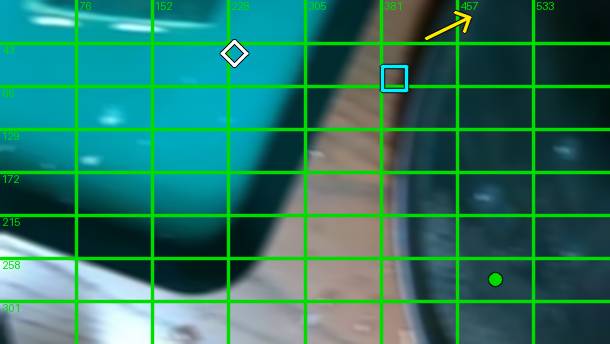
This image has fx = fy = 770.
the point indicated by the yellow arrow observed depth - 0.31 metres
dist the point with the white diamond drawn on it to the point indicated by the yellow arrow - 0.10 metres
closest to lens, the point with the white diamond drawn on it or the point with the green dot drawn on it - the point with the white diamond drawn on it
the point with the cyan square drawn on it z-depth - 0.32 metres
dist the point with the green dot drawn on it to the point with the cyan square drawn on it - 0.10 metres
